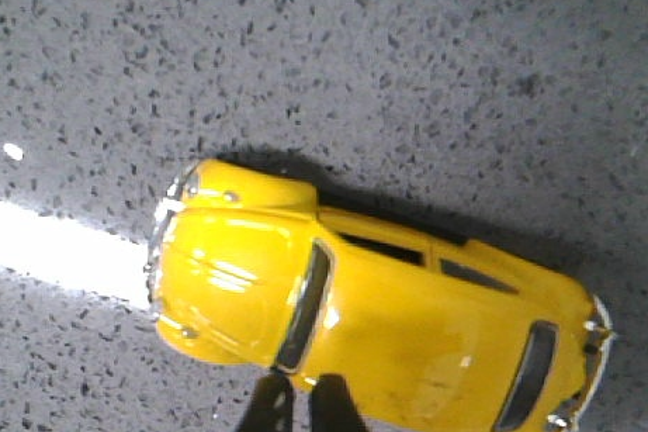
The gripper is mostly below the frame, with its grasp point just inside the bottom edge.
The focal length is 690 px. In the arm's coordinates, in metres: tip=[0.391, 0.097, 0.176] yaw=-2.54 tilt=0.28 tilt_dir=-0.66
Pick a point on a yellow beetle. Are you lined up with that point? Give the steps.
Yellow beetle: pixel (460, 341)
Going straight down, the gripper lands at: (310, 369)
Offset right in the image ≈ 0.032 m
Offset up in the image ≈ 0.006 m
Image right, in the arm's axes = (cos(yaw), sin(yaw)) = (cos(-2.54), sin(-2.54)) = (-0.824, -0.566)
Image up, in the arm's axes = (-sin(yaw), cos(yaw)) = (0.566, -0.824)
Move = offset right · image right + offset up · image up = 0.032 · (-0.824, -0.566) + 0.006 · (0.566, -0.824) = (-0.023, -0.023) m
Goal = tip + move = (0.391, 0.097) + (-0.023, -0.023) = (0.368, 0.074) m
Length of the move = √((-0.023)² + (-0.023)²) = 0.033 m
Lined up (within 0.02 m)? 0.033 ≥ 0.02, so no
